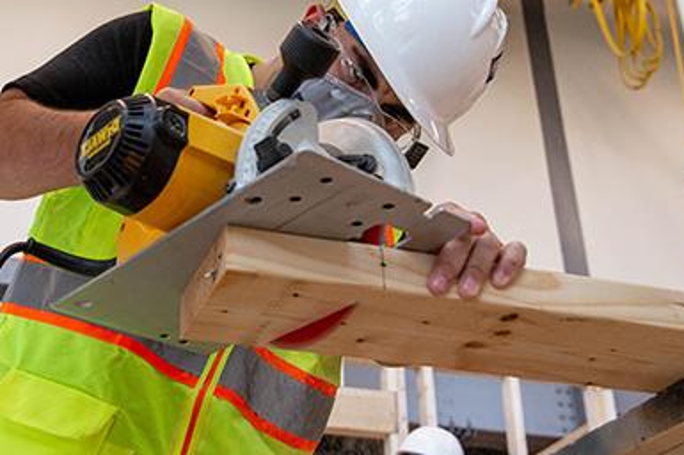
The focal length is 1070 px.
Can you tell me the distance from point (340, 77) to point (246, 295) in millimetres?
640

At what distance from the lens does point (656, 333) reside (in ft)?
3.58

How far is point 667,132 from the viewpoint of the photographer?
5.35 m

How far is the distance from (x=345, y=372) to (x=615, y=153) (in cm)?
183

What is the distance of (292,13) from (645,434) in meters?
3.89

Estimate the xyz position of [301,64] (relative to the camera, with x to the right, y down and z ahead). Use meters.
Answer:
(-0.05, -0.19, 1.23)

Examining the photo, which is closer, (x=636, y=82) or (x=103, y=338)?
(x=103, y=338)

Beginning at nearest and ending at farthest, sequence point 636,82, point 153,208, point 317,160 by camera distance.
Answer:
point 317,160
point 153,208
point 636,82

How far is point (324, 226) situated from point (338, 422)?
288cm

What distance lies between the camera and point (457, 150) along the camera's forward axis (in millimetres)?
4832

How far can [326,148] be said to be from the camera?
1020 mm

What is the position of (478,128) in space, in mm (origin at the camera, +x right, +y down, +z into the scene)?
(610, -448, 4889)

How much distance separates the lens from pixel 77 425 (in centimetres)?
141

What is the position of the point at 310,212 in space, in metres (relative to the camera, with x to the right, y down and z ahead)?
(-0.03, -0.01, 0.93)

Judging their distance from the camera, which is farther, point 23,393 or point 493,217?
point 493,217

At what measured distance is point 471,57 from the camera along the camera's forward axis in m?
1.57

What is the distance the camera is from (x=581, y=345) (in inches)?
44.0

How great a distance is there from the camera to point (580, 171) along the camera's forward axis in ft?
16.5

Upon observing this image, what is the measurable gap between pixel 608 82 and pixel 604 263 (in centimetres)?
105

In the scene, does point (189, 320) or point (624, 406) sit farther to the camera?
point (624, 406)

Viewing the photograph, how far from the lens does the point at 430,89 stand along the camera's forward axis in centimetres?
155

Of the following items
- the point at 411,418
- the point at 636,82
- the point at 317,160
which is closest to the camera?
the point at 317,160

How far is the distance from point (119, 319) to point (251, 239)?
0.27m
